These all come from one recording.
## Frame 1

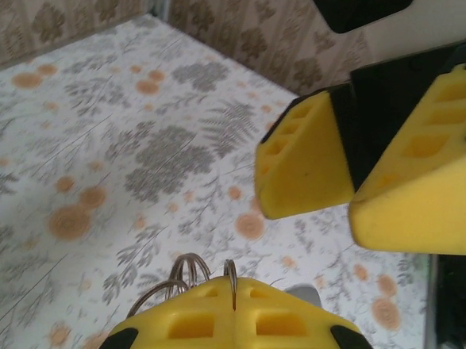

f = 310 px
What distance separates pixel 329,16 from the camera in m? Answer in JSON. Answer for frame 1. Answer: {"value_m": 0.142}
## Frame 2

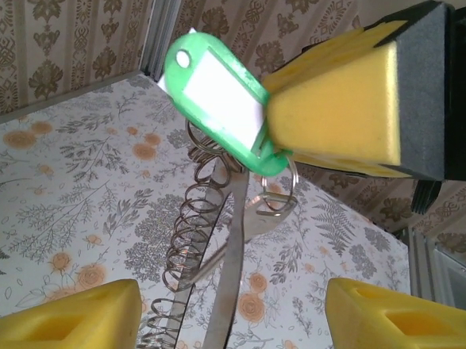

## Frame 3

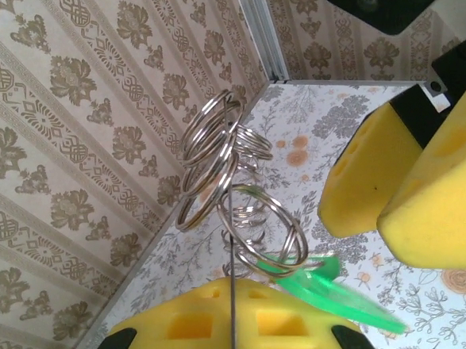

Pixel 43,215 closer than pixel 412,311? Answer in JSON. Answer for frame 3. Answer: {"value": false}
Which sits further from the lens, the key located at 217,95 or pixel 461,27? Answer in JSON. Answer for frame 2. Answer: {"value": "pixel 461,27"}
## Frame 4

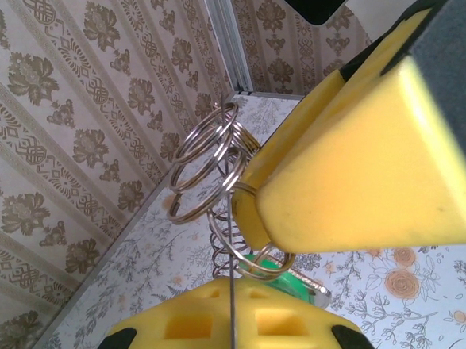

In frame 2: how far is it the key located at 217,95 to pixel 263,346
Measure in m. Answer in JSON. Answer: {"value_m": 0.377}
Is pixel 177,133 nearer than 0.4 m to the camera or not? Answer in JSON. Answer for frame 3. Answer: {"value": false}
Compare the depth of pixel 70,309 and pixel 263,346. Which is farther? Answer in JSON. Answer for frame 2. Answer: {"value": "pixel 263,346"}
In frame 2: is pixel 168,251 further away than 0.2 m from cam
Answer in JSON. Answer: {"value": true}
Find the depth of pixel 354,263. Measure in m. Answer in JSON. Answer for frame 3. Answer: {"value_m": 0.417}
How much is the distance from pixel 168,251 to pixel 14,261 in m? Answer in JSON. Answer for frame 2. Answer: {"value_m": 0.170}
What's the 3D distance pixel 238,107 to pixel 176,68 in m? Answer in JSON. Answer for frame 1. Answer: {"value_m": 0.148}
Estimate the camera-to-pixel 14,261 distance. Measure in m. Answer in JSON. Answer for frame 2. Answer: {"value_m": 0.327}
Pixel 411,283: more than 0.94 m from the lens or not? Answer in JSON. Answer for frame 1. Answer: {"value": false}
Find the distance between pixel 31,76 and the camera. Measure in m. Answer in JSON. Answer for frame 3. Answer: {"value_m": 0.403}
